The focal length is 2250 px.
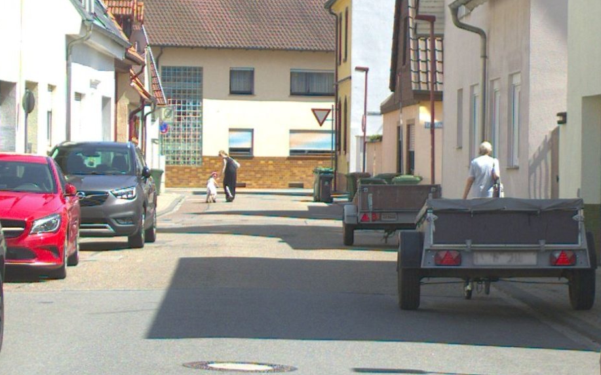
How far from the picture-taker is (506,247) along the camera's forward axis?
2013cm

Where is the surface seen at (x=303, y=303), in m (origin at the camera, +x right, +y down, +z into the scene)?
(0.03, 1.13, 21.79)

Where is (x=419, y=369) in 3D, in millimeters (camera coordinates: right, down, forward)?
(822, 1258, 15602)

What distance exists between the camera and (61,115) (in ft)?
142

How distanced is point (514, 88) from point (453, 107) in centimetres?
1516

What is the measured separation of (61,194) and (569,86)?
405 inches

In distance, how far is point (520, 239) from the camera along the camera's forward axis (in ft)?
66.3

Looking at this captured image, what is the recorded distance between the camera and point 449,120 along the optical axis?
53.7 meters

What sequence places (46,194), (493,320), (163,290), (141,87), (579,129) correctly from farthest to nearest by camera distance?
1. (141,87)
2. (579,129)
3. (46,194)
4. (163,290)
5. (493,320)

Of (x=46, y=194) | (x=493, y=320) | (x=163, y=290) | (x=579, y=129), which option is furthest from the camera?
(x=579, y=129)

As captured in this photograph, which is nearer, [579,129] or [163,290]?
[163,290]

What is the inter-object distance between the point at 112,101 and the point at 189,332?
3472 centimetres

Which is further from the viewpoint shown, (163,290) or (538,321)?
(163,290)

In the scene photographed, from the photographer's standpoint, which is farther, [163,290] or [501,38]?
[501,38]

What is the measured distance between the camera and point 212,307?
20731 millimetres

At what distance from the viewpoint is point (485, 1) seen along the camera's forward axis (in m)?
37.5

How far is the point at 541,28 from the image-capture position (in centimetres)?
3453

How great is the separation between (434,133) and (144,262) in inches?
1024

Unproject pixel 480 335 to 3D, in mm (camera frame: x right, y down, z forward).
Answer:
(1497, 1226, 18756)

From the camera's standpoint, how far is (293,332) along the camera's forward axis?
1837 cm

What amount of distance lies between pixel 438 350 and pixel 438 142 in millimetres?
36657

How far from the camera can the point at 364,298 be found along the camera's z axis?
2278 cm

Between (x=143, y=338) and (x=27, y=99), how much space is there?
75.7 ft
